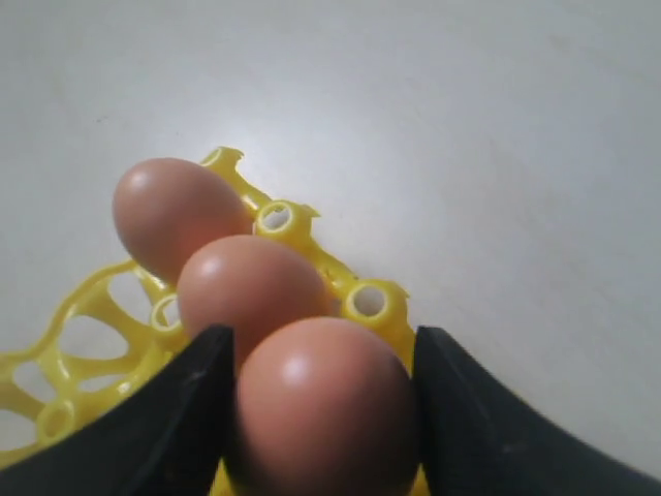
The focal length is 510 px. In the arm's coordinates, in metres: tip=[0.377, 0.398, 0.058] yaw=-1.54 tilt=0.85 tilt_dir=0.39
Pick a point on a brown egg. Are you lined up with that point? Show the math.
Brown egg: at (172, 206)
Going straight down, the gripper lands at: (326, 361)
Error right in the image: about -0.055 m
Error up in the image: about 0.052 m
Image right, in the arm's axes = (cos(yaw), sin(yaw)) = (cos(-1.54), sin(-1.54)) = (0.031, -1.000)
Image up, in the arm's axes = (-sin(yaw), cos(yaw)) = (1.000, 0.031)
Move = error right * image right + error up * image up = -0.055 * (0.031, -1.000) + 0.052 * (1.000, 0.031) = (0.050, 0.057) m
New position = tip + move = (0.377, 0.398) + (0.050, 0.057) = (0.427, 0.455) m
Length of the move = sqrt(0.050^2 + 0.057^2) = 0.076 m
Lined up (within 0.02 m)? 0.076 >= 0.02, so no
